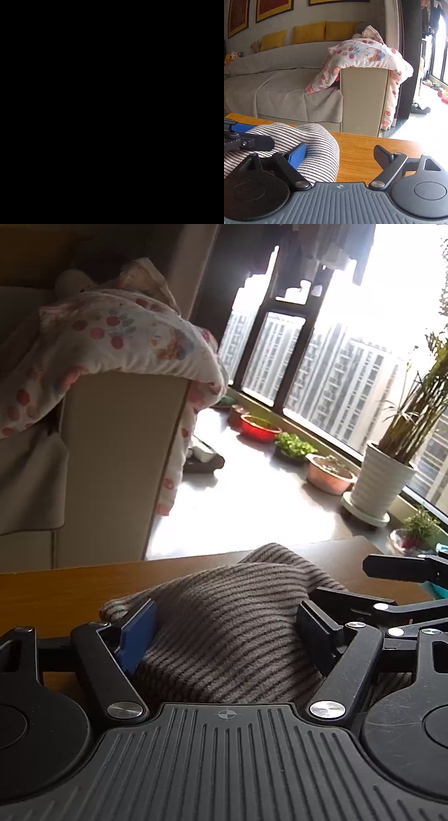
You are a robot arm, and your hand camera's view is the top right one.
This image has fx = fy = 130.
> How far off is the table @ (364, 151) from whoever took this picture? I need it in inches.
Estimated at 8 inches.
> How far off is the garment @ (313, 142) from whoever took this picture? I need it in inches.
Estimated at 5 inches.
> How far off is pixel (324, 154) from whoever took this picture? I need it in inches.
Estimated at 5 inches.
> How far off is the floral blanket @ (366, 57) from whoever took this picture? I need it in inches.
Estimated at 20 inches.
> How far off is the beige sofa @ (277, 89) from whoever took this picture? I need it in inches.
Estimated at 30 inches.
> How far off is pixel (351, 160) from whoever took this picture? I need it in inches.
Estimated at 7 inches.
